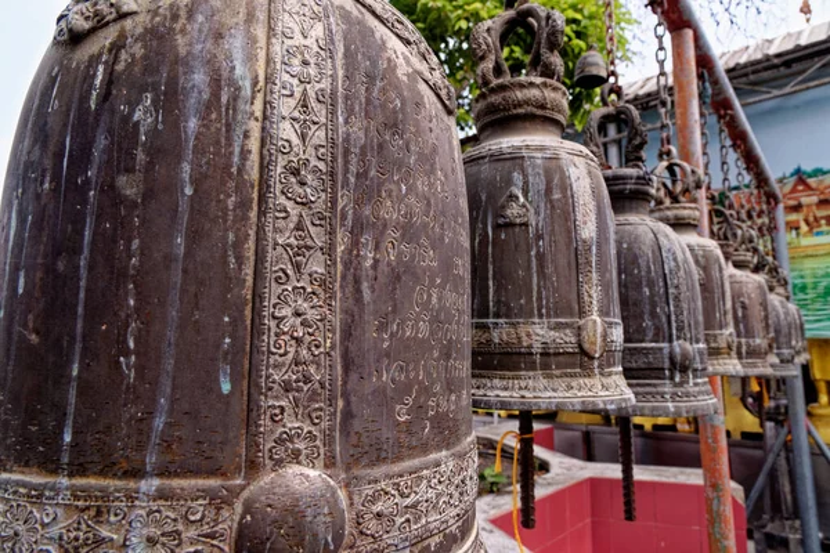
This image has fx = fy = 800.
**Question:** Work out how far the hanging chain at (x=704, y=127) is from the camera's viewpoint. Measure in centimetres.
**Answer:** 232.7

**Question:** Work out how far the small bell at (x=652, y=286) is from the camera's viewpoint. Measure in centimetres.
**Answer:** 145.6

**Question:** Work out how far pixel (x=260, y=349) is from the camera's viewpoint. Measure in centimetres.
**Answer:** 83.9

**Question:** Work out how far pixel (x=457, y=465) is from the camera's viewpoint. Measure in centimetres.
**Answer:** 93.3

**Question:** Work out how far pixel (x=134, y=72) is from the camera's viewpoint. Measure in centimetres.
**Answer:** 87.2

